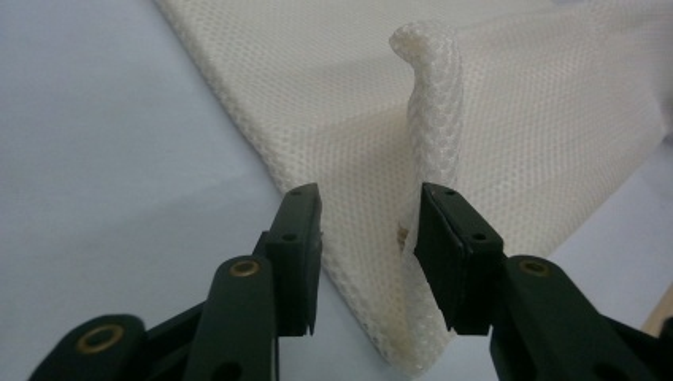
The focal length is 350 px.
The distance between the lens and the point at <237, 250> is 14.1 cm.
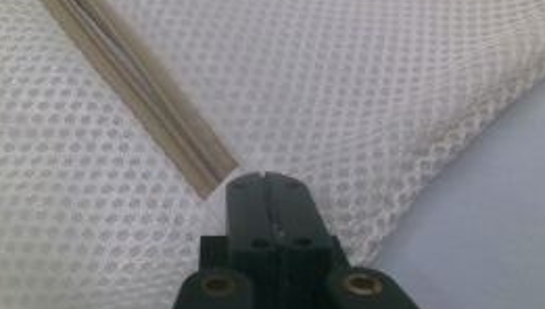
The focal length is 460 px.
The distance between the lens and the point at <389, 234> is 9.7 cm.
